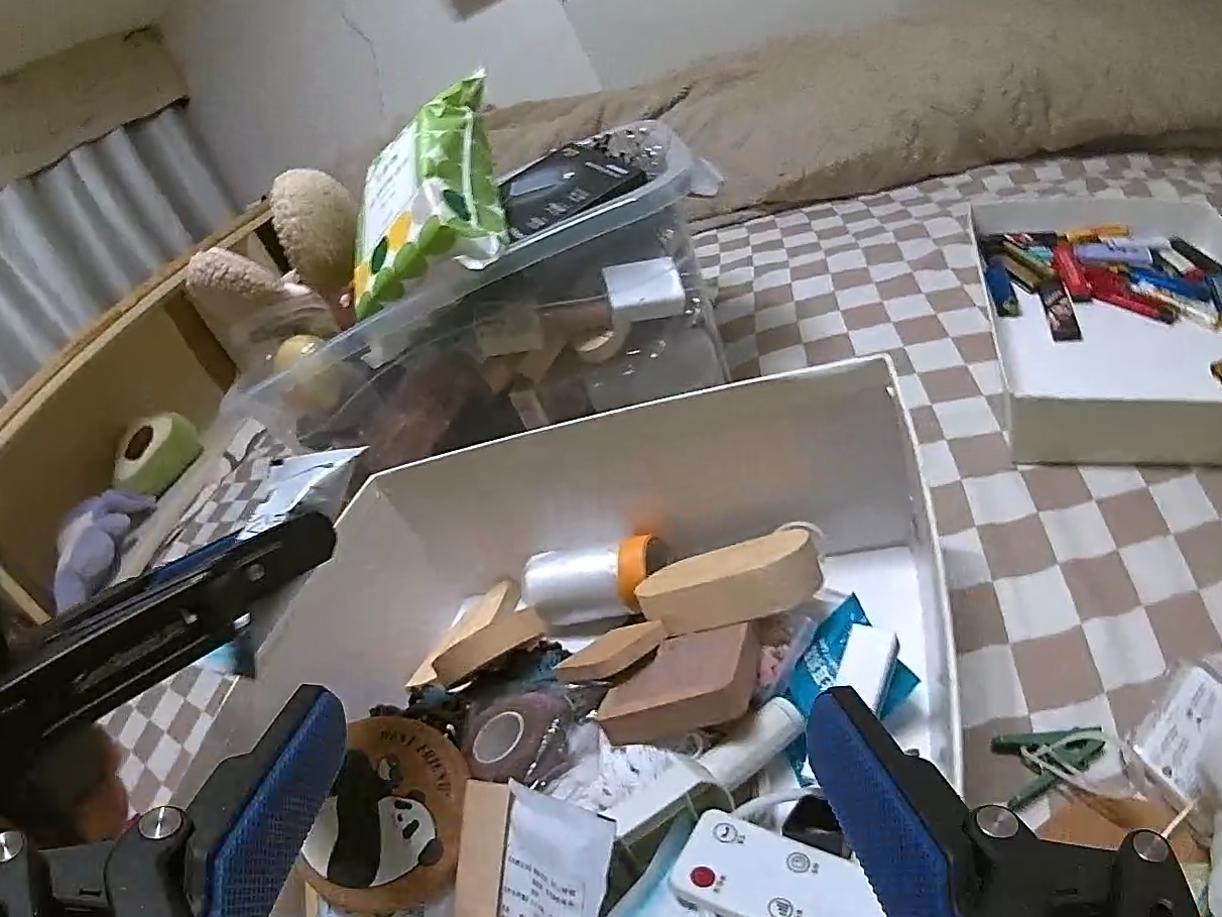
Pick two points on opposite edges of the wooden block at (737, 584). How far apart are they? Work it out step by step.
Physical size ≈ 8.5 cm
Endpoints: (644, 614), (818, 558)
Size in pixels = sqrt((818 - 644)^2 + (614 - 558)^2) = 183 px
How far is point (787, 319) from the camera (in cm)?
50.8
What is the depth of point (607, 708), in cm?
25.3
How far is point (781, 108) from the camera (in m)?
0.665
